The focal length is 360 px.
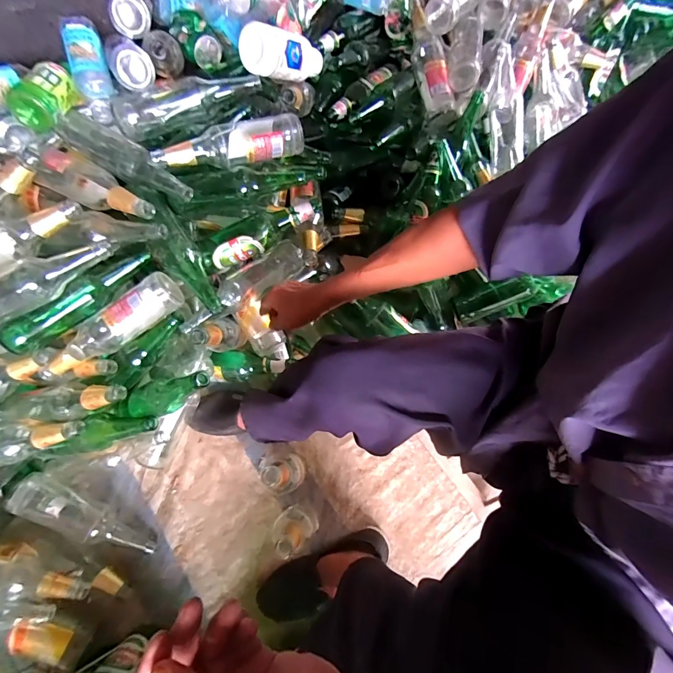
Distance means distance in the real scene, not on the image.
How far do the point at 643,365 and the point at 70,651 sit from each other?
89.8 centimetres

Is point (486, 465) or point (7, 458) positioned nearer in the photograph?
point (486, 465)

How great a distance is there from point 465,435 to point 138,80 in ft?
2.438

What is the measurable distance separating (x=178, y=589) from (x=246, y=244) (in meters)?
0.663

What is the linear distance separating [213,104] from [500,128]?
0.624 m

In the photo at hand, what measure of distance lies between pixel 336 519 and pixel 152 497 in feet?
1.235

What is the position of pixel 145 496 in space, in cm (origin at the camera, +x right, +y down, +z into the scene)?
(-38.8, 32.4, 72.4)

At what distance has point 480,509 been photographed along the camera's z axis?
0.715 m

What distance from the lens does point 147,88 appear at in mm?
617

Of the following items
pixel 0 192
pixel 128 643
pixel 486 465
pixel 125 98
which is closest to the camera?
pixel 486 465

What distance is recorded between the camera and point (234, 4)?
657 millimetres

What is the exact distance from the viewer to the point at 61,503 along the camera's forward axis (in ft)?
2.186

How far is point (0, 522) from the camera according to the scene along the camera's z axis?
0.699 metres

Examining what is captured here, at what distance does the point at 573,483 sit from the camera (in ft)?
1.165

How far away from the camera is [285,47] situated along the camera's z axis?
628 millimetres

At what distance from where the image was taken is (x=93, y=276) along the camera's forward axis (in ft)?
1.935

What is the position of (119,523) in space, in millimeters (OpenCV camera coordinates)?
(-408, 352, 670)

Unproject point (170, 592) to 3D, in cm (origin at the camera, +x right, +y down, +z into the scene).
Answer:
(-31.8, 49.1, 68.4)

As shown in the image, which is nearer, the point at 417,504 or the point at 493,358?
the point at 493,358

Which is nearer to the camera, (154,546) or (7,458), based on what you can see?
(7,458)

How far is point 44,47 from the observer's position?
0.650 metres

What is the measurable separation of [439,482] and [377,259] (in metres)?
0.530

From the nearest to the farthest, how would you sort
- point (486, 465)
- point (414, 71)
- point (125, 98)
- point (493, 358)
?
point (493, 358), point (486, 465), point (125, 98), point (414, 71)
